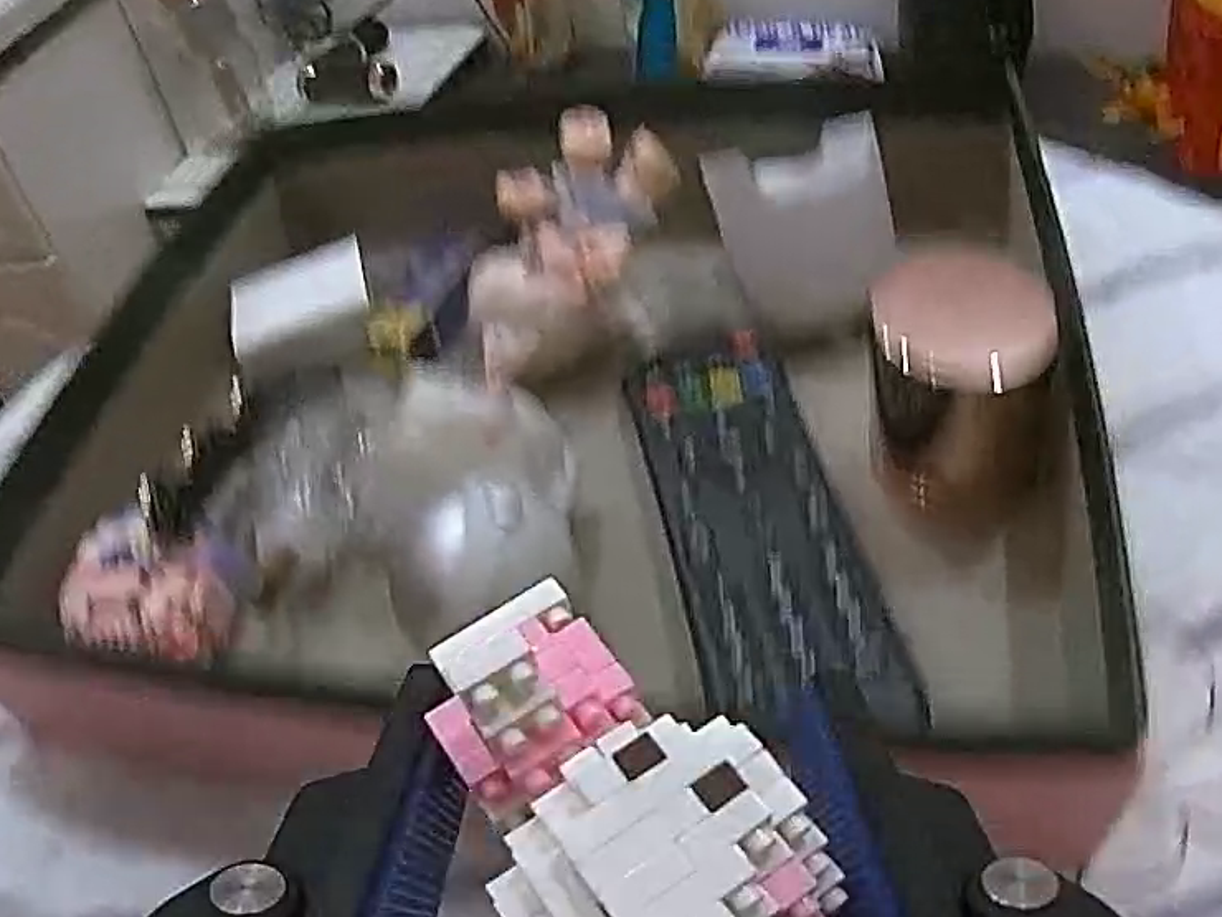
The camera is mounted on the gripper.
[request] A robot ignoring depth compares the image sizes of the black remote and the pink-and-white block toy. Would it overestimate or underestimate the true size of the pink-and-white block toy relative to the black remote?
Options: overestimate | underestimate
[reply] overestimate
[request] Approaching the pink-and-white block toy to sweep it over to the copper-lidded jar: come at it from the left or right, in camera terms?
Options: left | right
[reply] left
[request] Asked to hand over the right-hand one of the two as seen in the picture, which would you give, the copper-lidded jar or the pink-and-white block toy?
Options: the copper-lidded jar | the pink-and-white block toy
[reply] the copper-lidded jar
